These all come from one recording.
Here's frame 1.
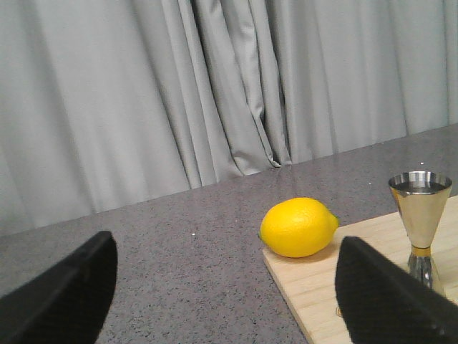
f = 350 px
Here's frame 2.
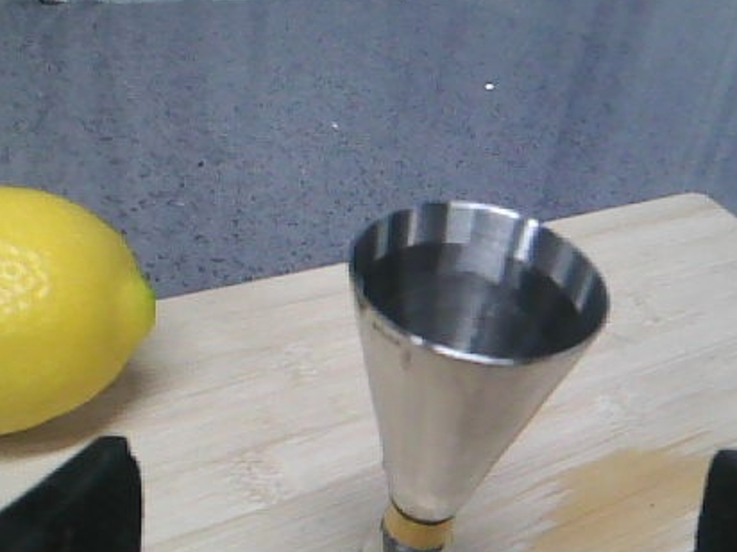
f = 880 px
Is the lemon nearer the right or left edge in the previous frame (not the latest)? right
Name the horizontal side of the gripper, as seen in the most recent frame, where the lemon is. left
